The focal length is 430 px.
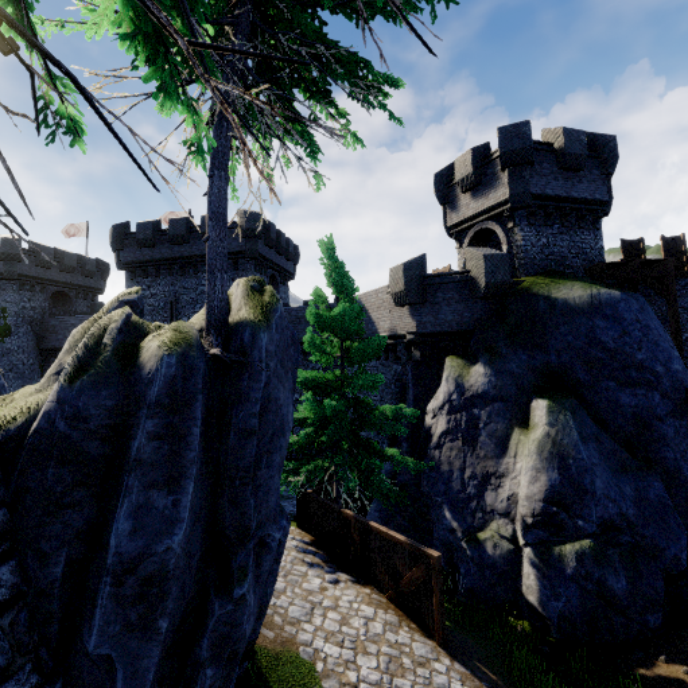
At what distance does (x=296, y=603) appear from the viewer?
10.7 m

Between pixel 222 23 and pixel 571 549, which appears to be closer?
pixel 222 23

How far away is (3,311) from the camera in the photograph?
3257 cm

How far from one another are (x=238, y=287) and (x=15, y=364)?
35.7 meters

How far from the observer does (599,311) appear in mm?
16626

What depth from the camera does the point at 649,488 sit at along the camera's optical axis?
45.0 ft

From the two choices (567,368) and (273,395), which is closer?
(273,395)

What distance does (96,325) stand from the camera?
184 inches

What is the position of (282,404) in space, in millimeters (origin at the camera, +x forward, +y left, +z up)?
(5171, 749, -698)

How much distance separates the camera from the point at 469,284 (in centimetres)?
1852

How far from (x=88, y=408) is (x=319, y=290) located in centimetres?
1256

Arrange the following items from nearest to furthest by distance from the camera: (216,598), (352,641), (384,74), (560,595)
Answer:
1. (216,598)
2. (384,74)
3. (352,641)
4. (560,595)

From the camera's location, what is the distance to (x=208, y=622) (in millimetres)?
4706

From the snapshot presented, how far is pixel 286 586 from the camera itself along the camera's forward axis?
1129 cm

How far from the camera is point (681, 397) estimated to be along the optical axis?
50.8 feet

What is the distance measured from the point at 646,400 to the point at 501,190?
10.5 metres

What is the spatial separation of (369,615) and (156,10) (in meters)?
12.1

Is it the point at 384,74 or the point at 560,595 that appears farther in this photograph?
the point at 560,595

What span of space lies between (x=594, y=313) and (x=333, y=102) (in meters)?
13.5

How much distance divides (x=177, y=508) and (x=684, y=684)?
12863mm

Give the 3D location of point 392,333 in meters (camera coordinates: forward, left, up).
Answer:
(21.42, -2.34, 0.62)

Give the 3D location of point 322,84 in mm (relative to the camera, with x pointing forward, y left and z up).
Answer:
(7304, 393, 4644)

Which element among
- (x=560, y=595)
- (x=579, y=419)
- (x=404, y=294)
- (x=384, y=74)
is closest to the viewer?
(x=384, y=74)
